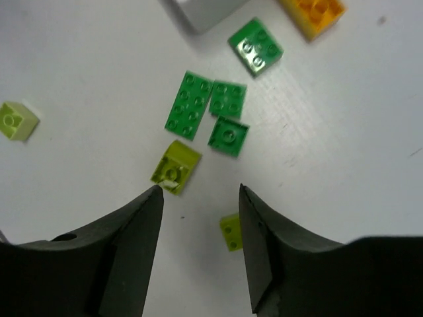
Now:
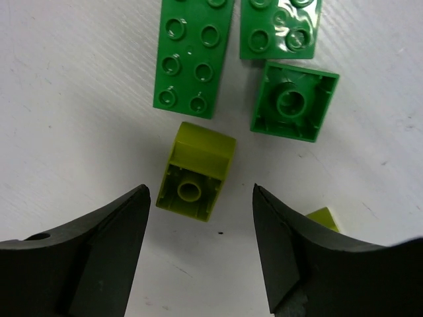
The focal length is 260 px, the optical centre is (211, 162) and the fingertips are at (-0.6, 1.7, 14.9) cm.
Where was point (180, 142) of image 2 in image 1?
[172, 146]
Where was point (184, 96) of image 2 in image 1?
[180, 125]
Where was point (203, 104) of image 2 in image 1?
[188, 130]
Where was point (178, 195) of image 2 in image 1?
[164, 176]
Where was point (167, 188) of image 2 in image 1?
[159, 169]
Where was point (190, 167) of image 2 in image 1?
[174, 159]
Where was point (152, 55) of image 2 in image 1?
[170, 105]
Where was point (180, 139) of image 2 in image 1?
[172, 145]
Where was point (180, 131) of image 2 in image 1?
[173, 141]
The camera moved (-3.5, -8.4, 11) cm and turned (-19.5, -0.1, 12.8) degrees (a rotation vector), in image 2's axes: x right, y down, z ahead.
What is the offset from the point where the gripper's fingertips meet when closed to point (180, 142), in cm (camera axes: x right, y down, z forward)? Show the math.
Match in image 1: (172, 146)
Lens distortion: small
Without the rotation = (172, 146) rotated by (19.5, 0.1, -12.8) degrees = (156, 63)
Disparity in y = 63 - 142 = -79 px
Pixels from centre = 63 - 162 = -99 px
Depth = (focal length * move down - pixels from centre * move ahead) / disparity = (260 * (-8.4) - (-99) * 11) / (-79) = (-2184 - (-1089)) / (-79) = -1095 / (-79) = 13.9 cm
Right of the camera = (x - centre x) * depth / focal length = (180 - 211) * 13.9 / 260 = -1.7 cm
Down from the camera = (y - centre y) * depth / focal length = (142 - 162) * 13.9 / 260 = -1.1 cm
Offset = (right, down, depth) - fingertips = (-1.7, -1.1, 13.9) - (-0.6, 1.7, 14.9) = (-1.1, -2.8, -1.0) cm
Between the fingers? no
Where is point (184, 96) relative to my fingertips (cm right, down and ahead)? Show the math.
Match in image 1: (180, 125)
Lens distortion: small
Without the rotation = (180, 125) rotated by (19.5, 0.1, -12.8) degrees = (158, 36)
Disparity in y = 36 - 96 = -60 px
Pixels from centre = 36 - 162 = -126 px
Depth = (focal length * move down - pixels from centre * move ahead) / disparity = (260 * (-8.4) - (-126) * 11) / (-60) = (-2184 - (-1386)) / (-60) = -798 / (-60) = 13.3 cm
Right of the camera = (x - centre x) * depth / focal length = (184 - 211) * 13.3 / 260 = -1.4 cm
Down from the camera = (y - centre y) * depth / focal length = (96 - 162) * 13.3 / 260 = -3.4 cm
Offset = (right, down, depth) - fingertips = (-1.4, -3.4, 13.3) - (-0.6, 1.7, 14.9) = (-0.8, -5.1, -1.6) cm
Between the fingers? no
